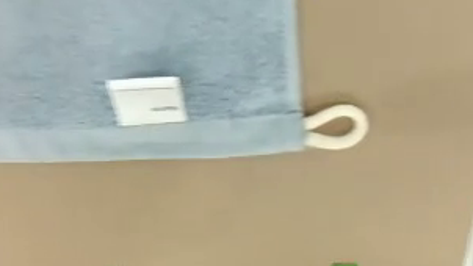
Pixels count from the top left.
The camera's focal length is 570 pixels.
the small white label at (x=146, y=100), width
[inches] about 0.9 inches
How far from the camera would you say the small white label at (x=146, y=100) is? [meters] about 0.268 meters
